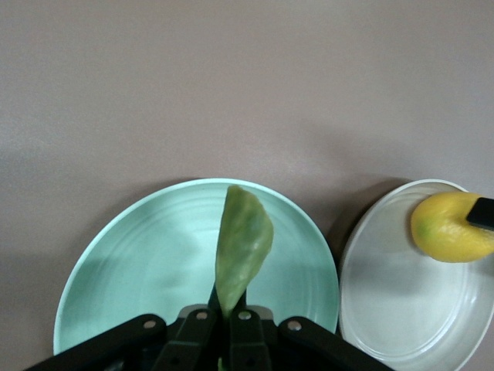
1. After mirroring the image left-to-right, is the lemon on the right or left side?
left
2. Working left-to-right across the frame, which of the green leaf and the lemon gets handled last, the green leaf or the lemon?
the lemon
